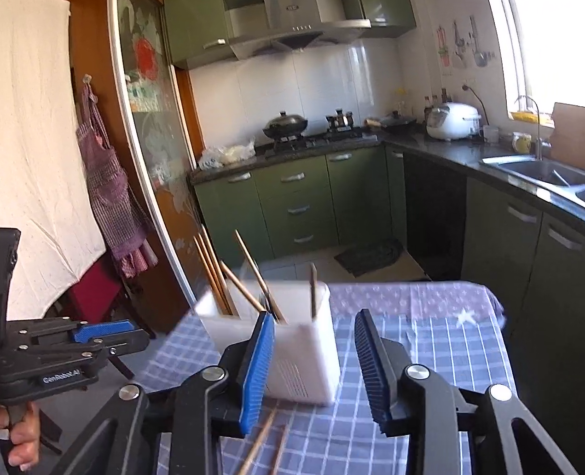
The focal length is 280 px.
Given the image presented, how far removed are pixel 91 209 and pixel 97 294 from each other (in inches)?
16.83

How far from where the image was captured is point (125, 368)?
1.214m

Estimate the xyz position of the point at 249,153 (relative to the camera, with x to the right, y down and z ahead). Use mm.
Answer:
(-311, -600, 1966)

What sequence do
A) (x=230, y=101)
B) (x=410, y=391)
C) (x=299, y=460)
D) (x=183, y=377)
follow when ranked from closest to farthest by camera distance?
(x=410, y=391) → (x=299, y=460) → (x=183, y=377) → (x=230, y=101)

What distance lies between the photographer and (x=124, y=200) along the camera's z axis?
46.15 inches

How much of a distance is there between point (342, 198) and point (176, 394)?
187.6 cm

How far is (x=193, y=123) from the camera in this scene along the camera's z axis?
198.0 centimetres

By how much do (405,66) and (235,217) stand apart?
1.826 m

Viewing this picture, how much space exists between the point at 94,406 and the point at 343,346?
162.2 centimetres

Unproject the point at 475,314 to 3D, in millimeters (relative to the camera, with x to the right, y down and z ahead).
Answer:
(301, 124, 386)

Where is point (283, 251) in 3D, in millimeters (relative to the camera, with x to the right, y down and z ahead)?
(-63, 103, 2036)

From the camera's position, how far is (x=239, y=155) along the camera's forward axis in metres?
1.941

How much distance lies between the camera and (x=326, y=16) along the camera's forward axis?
1780mm

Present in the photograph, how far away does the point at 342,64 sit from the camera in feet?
6.484

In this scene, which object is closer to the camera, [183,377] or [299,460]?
[299,460]

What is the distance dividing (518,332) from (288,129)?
1733 millimetres

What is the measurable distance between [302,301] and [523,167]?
1.102 m

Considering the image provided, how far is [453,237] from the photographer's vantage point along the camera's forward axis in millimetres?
1128

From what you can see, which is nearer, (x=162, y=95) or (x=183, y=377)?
(x=183, y=377)

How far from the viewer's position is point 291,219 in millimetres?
1928

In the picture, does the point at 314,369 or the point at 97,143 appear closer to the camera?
the point at 314,369

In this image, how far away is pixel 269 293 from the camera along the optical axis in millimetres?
307

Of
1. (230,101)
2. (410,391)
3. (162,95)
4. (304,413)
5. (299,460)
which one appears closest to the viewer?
(410,391)
